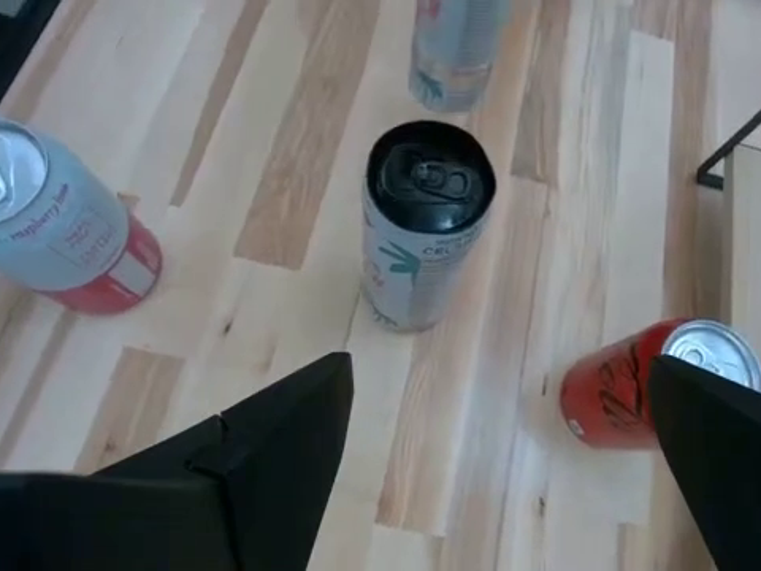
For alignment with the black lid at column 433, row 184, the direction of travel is left.
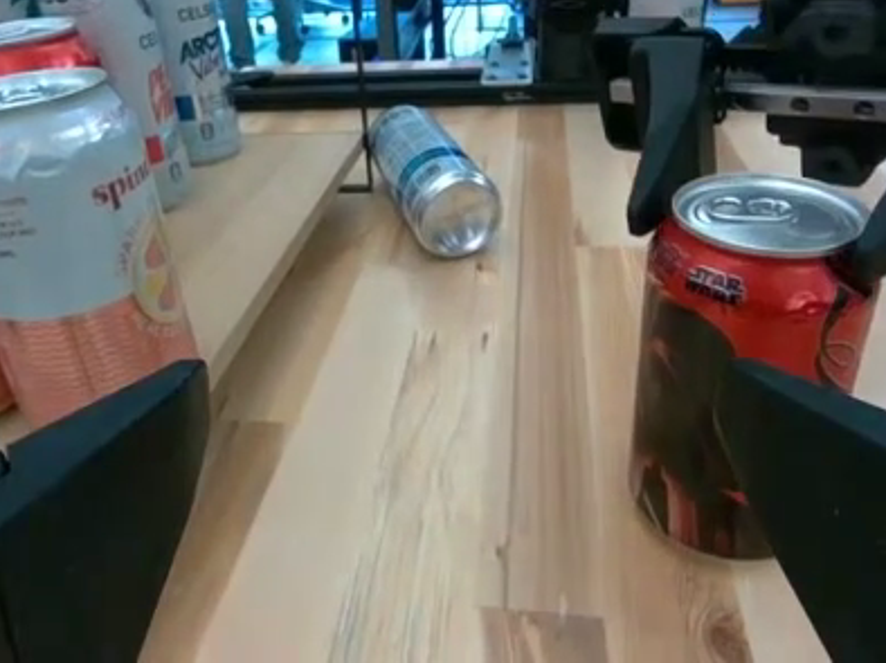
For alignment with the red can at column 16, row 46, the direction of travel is left.
